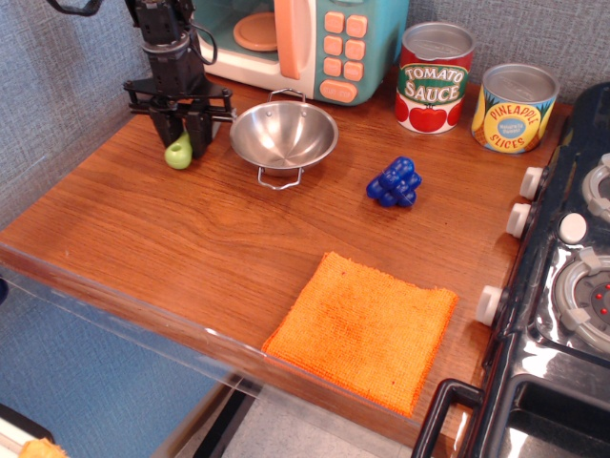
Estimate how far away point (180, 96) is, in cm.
50.1
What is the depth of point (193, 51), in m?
0.501
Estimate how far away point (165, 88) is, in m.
0.499
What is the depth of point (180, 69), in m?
0.482
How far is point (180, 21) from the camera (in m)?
0.466
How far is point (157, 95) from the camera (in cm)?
50.7
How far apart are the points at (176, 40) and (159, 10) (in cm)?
2.7
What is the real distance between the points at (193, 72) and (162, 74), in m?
0.028
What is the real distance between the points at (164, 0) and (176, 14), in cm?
1.4
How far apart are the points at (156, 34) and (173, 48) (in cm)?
1.6
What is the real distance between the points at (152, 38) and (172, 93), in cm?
5.1
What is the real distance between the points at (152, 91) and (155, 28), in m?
0.064
